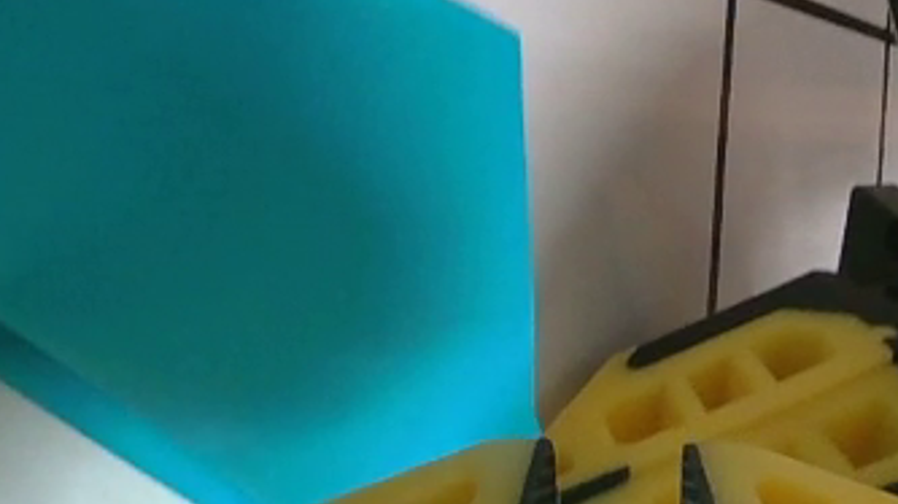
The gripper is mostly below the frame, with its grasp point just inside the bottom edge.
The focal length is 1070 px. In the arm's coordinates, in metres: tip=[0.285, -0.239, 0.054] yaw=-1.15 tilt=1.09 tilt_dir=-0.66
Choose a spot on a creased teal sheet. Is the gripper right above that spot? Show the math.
Creased teal sheet: at (182, 163)
Where the gripper would land: (275, 407)
Offset right in the picture ≈ -0.013 m
Offset up in the picture ≈ 0.028 m
Picture right, in the arm's axes = (cos(yaw), sin(yaw)) = (cos(-1.15), sin(-1.15)) = (0.408, -0.913)
Picture up, in the arm's axes = (-sin(yaw), cos(yaw)) = (0.913, 0.408)
Move = offset right · picture right + offset up · picture up = -0.013 · (0.408, -0.913) + 0.028 · (0.913, 0.408) = (0.020, 0.023) m
Goal = tip + move = (0.285, -0.239) + (0.020, 0.023) = (0.305, -0.216) m
Distance to move = √(0.020² + 0.023²) = 0.030 m
Lined up (within 0.02 m)? 0.030 ≥ 0.02, so no
